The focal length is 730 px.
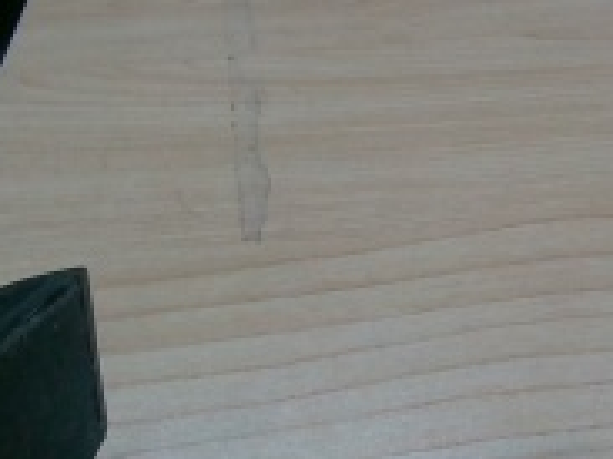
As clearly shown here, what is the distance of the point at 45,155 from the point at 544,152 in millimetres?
144

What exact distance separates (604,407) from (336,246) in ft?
0.245

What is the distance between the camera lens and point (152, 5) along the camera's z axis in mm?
296

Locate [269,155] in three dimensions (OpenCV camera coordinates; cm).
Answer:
(-1.0, -2.1, 21.3)

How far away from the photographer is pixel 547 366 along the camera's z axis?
0.148 m

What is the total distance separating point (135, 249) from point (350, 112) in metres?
0.081

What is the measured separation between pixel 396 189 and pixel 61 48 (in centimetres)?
14.4

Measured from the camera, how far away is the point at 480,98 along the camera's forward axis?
0.750ft

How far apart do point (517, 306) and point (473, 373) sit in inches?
0.87

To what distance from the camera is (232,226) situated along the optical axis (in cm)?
19.1

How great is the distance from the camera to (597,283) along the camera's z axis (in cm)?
16.5

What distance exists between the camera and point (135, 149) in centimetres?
22.1

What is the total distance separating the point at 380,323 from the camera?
0.162 meters

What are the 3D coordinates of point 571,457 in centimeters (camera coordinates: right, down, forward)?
(5.0, 4.3, 13.1)

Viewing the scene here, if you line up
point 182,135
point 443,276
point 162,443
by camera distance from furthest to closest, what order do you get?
1. point 182,135
2. point 443,276
3. point 162,443

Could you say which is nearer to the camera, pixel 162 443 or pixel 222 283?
pixel 162 443

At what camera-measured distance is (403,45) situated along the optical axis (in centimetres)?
25.9

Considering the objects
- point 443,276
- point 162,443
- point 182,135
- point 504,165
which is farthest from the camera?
point 182,135

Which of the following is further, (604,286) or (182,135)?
(182,135)

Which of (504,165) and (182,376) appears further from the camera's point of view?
(504,165)

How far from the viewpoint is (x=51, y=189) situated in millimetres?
209

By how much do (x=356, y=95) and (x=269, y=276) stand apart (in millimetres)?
84

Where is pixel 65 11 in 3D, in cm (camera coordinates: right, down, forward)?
(-9.1, -8.3, 29.7)
